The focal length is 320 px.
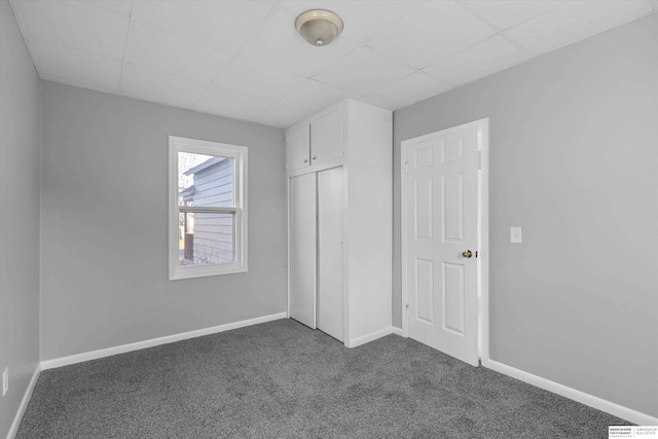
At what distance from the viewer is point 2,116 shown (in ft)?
5.52

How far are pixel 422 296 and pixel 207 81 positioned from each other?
2842 millimetres

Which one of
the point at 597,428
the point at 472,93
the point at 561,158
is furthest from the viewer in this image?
the point at 472,93

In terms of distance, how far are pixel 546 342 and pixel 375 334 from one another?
60.1 inches

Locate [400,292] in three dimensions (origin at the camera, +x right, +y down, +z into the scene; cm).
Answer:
(77, 79, 341)

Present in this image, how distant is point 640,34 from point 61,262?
455 cm

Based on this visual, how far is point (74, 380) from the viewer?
97.6 inches

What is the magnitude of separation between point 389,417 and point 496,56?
8.62 ft

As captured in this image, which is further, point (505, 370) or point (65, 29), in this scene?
point (505, 370)

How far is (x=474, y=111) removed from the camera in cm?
273

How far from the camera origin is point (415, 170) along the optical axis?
10.5 ft

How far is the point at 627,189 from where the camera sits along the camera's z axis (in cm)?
195

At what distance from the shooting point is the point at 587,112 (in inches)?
83.1

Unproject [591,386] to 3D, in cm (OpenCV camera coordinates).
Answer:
(175, 111, 210)

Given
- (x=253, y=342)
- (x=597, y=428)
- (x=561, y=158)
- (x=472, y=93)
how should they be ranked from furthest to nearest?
(x=253, y=342) > (x=472, y=93) > (x=561, y=158) > (x=597, y=428)

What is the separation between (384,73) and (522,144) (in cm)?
122

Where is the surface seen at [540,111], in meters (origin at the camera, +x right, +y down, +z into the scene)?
(1.57, -0.80, 2.34)

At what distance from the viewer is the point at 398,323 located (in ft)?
11.2

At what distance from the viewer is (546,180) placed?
2309 millimetres

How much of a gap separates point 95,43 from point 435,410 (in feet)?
11.0

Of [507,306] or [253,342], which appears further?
[253,342]

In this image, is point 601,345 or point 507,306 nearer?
point 601,345

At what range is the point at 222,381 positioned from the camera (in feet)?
8.05
